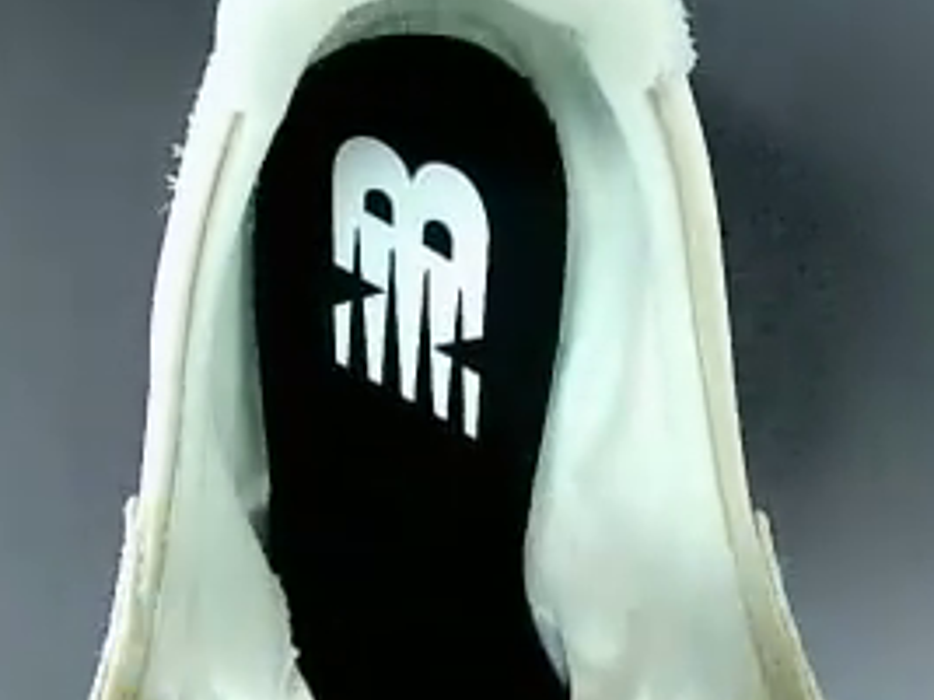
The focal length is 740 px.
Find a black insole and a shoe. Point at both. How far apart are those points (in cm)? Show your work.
Black insole: pixel (404, 407), depth ≈ 14.5 cm
Shoe: pixel (687, 544), depth ≈ 11.1 cm
Gap in the image plane ≈ 5.2 cm
Depth gap = 14.5 - 11.1 = 3.4 cm
Total distance = sqrt(gap in the image plane^2 + depth gap^2) = sqrt(5.2^2 + 3.4^2) = 6.2 cm
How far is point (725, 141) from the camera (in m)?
0.165
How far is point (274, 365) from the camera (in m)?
0.141
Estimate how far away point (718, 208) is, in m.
0.172
